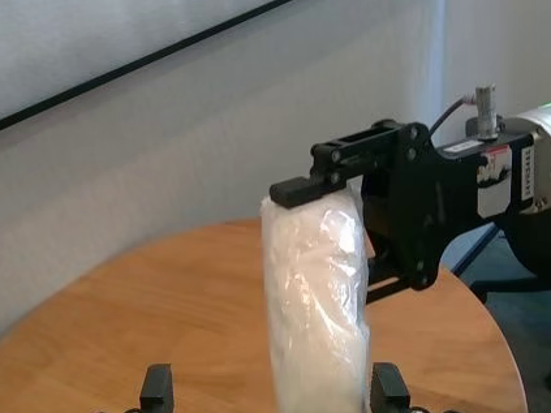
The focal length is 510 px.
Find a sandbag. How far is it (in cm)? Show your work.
Position in the image: (318, 326)
Edge pixels: (267, 330), (367, 326)
Size in pixels = sqrt((367 - 267)^2 + (330 - 326)^2) = 100 px
Physical size: about 3.9 cm
Depth = focal length * physical size / size in pixels = 510 * 3.9 / 100 = 19.9 cm
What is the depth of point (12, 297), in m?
0.682
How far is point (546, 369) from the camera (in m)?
1.285
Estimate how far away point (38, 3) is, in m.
0.591
